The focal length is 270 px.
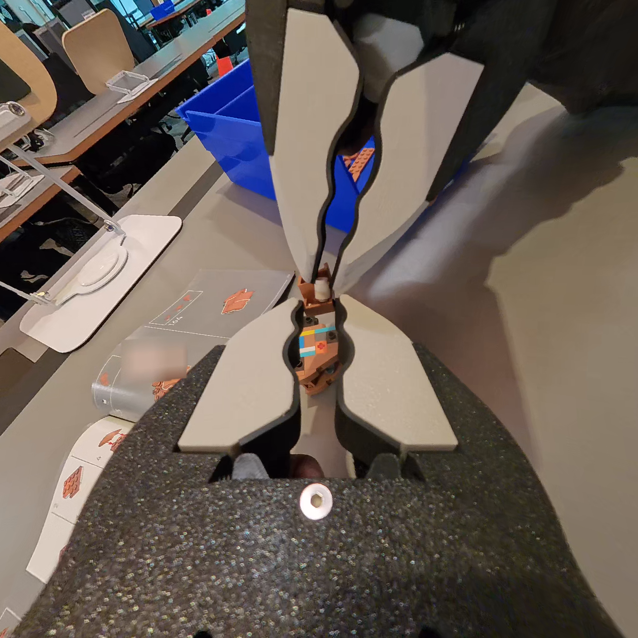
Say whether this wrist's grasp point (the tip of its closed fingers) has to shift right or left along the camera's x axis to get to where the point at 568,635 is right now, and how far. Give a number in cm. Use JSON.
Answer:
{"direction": "right", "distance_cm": 3.4}

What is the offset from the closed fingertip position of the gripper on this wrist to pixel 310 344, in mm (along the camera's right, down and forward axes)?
(-5, 27, 37)

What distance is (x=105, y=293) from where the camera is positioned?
1.129 ft

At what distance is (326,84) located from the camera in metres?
0.09

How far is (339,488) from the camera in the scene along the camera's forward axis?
0.169 ft

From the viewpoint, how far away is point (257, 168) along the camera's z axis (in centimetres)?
30.2

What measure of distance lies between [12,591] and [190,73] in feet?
7.50

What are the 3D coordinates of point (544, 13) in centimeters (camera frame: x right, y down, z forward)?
(6.5, -8.8, 7.7)

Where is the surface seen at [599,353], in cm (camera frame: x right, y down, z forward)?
(16.6, 2.0, 15.8)

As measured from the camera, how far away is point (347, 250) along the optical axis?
4.52 inches

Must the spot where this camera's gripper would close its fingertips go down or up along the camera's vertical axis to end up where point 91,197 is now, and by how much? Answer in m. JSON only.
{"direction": "up", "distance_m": 0.710}

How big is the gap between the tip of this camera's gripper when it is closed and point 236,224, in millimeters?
253

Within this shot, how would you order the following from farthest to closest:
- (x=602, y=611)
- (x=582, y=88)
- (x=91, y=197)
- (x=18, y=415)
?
(x=91, y=197)
(x=18, y=415)
(x=582, y=88)
(x=602, y=611)

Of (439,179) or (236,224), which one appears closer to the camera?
(439,179)

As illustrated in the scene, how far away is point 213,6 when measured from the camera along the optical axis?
13.515ft

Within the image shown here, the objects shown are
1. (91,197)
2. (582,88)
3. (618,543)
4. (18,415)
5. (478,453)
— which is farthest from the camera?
(91,197)

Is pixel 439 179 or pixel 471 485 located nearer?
pixel 471 485

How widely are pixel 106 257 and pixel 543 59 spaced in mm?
494

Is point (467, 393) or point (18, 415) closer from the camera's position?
point (467, 393)

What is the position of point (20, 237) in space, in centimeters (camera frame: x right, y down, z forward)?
(-141.0, -38.6, 126.6)

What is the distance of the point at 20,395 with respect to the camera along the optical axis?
293mm

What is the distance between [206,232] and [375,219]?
0.31m

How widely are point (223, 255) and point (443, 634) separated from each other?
0.33m

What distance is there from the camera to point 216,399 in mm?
74

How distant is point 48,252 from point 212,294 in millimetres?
1973

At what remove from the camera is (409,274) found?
22.7 cm

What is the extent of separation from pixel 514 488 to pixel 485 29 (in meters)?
0.12
